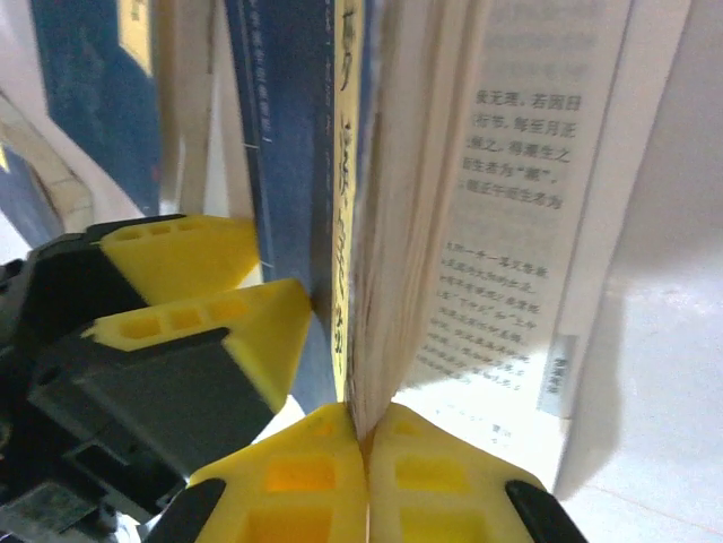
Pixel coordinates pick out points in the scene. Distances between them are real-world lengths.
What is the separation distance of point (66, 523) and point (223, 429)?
4.9 cm

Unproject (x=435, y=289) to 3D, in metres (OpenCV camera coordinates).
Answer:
(0.025, 0.006, 0.149)

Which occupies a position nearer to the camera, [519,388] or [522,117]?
[522,117]

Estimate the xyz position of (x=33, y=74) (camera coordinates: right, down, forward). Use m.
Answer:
(-0.197, -0.119, 0.265)

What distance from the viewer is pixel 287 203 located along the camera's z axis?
0.16m

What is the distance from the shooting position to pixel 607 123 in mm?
101

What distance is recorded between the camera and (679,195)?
0.322 ft

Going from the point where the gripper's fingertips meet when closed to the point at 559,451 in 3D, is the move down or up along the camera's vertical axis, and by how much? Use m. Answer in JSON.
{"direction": "down", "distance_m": 0.025}

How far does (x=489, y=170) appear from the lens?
4.79 inches

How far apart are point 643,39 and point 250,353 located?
0.12 meters

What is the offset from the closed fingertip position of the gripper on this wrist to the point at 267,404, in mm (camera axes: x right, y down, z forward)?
(-29, 7, 41)

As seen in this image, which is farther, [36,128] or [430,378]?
[36,128]

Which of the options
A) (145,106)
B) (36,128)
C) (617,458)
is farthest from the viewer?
(36,128)

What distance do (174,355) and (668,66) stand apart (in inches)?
5.15

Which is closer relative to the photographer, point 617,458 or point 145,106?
point 617,458

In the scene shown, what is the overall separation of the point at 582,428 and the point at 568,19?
0.371 feet

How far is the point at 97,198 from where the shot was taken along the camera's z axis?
0.28m

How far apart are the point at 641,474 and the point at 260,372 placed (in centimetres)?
11.6

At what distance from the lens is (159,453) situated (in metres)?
0.13

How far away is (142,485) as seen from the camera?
0.449 feet

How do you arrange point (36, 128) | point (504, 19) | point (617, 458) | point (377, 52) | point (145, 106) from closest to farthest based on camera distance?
point (377, 52) → point (504, 19) → point (617, 458) → point (145, 106) → point (36, 128)

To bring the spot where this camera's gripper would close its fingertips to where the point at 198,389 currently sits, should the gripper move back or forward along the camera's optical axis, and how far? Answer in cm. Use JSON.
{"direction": "forward", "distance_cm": 2.8}

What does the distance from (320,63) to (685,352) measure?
0.12 m

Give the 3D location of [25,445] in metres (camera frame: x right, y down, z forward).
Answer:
(-0.093, 0.048, 0.122)

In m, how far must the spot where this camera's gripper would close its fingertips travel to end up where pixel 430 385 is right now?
0.08

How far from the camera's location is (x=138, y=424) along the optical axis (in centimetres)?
11.8

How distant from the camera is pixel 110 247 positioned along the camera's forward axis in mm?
171
